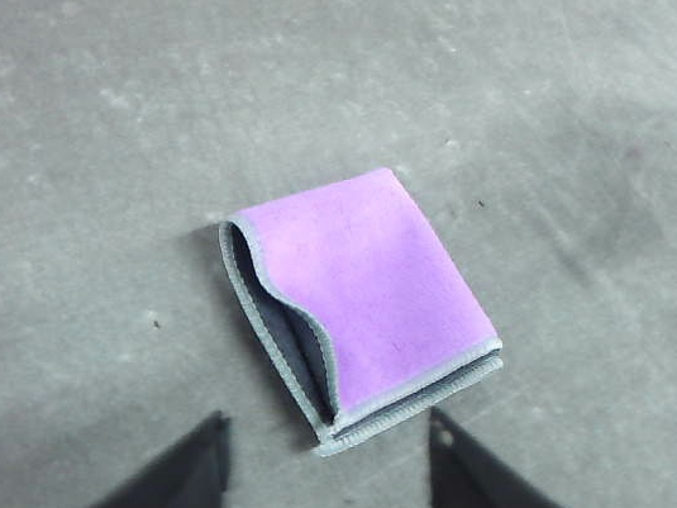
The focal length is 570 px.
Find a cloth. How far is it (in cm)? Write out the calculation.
Pixel: (367, 319)
Edge pixels: (302, 192), (417, 411)
Size in pixels = √((417 − 302)² + (411 − 192)²) = 247 px
True size ≈ 13.2 cm
Distance = focal length × true size ÷ size in pixels = 570 × 13.2 ÷ 247 = 30.5 cm
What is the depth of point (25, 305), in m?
0.266
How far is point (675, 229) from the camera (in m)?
0.419
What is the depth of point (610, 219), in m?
0.403
